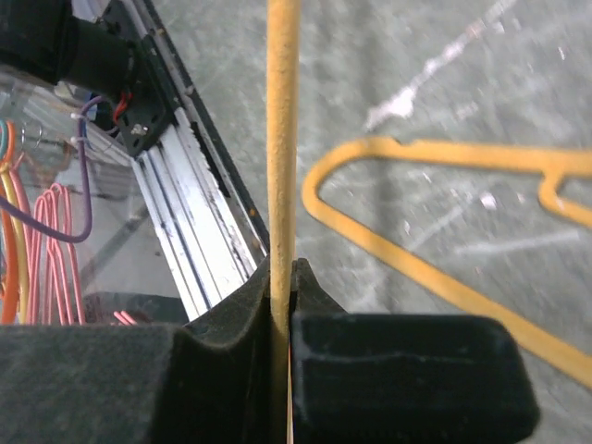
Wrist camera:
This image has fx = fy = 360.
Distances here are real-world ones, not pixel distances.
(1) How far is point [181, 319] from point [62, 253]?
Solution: 21.2 centimeters
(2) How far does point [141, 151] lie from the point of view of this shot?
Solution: 36.8 centimeters
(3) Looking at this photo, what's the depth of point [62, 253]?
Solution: 42.8 centimeters
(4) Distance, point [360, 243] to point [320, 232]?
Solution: 3.2 centimeters
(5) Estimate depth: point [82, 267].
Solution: 42.5 centimeters
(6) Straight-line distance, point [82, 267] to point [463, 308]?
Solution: 41.5 centimeters
